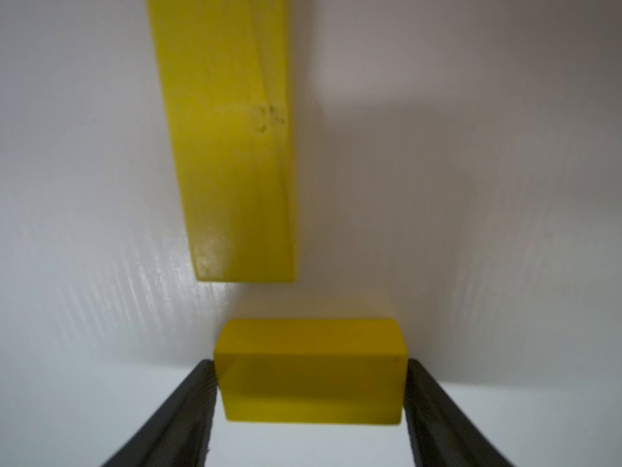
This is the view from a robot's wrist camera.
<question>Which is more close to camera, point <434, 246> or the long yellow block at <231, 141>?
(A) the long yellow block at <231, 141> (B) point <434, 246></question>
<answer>(A) the long yellow block at <231, 141></answer>
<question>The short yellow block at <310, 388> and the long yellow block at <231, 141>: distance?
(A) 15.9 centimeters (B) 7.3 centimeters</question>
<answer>(B) 7.3 centimeters</answer>
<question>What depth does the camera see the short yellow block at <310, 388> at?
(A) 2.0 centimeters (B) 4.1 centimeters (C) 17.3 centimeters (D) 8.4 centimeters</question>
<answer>(D) 8.4 centimeters</answer>
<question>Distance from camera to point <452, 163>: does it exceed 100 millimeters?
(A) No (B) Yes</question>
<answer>(A) No</answer>
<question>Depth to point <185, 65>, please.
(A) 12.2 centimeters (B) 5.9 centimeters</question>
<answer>(B) 5.9 centimeters</answer>
